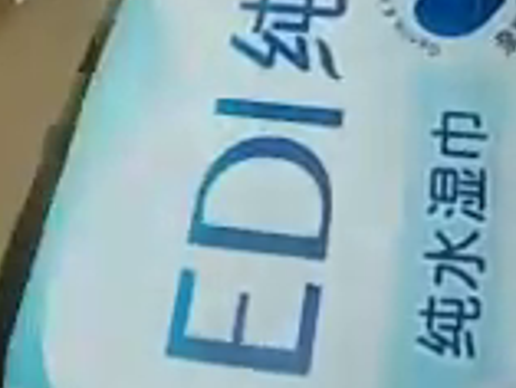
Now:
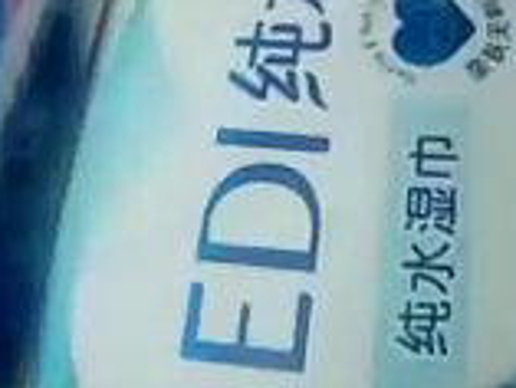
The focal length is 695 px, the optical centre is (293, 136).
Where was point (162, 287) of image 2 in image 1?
moved
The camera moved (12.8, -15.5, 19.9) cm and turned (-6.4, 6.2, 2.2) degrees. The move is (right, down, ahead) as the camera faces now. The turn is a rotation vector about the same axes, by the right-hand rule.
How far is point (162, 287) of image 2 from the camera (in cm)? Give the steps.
Match in image 1: it moved, so can't triangulate
Depth by eye ≈ 9.6 cm
